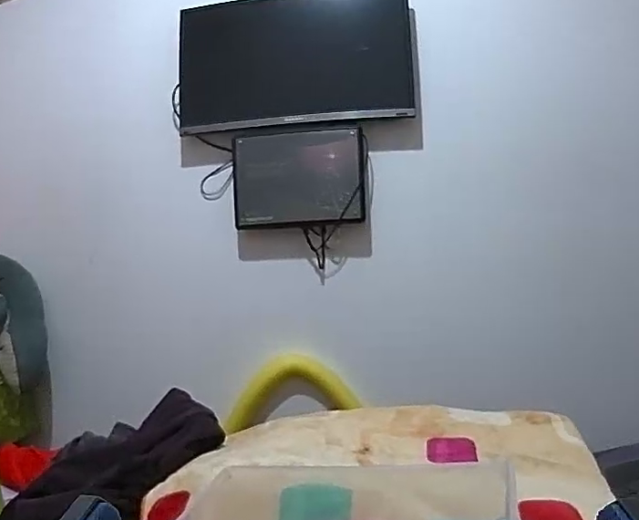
The scene depth at pixel (448, 78) is 1.68 metres.
The Euclidean distance from pixel (498, 159) to pixel (25, 88) measures 1.69 metres.
Along the camera's viewing axis, pixel (113, 378) is 1.85 metres out.
The distance from the camera to pixel (498, 159) is 1.68 metres.
Relative to the camera, pixel (346, 350) sits at a depth of 1.76 metres.
The segment joining pixel (346, 350) and pixel (113, 378) has a length of 0.82 metres.
